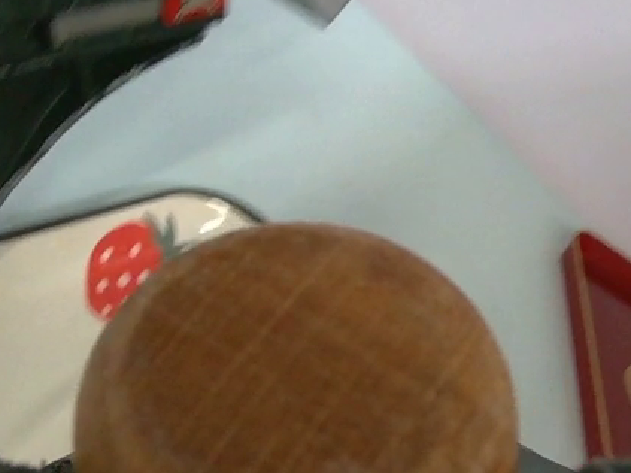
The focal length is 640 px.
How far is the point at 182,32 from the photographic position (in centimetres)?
18.8

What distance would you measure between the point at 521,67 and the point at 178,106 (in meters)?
0.312

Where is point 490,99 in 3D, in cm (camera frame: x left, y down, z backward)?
(-15.1, -11.8, -56.4)

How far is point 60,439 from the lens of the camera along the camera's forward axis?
22.2cm

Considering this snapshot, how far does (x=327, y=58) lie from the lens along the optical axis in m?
0.489

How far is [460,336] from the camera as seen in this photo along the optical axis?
0.067 meters

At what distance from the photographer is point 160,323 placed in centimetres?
6.6

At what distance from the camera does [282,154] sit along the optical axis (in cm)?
39.1

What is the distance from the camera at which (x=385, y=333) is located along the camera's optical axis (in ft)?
0.210

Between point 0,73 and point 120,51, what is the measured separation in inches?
1.34

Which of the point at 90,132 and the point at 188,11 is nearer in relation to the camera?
the point at 188,11

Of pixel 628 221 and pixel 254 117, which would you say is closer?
pixel 254 117

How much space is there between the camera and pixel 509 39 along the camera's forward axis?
21.08 inches

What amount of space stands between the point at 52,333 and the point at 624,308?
0.450 m

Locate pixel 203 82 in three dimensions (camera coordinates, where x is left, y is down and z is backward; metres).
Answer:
(0.068, -0.092, -0.392)

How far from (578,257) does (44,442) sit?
400 millimetres

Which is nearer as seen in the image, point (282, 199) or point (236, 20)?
point (282, 199)

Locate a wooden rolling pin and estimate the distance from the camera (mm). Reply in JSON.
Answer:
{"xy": [297, 415], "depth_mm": 57}
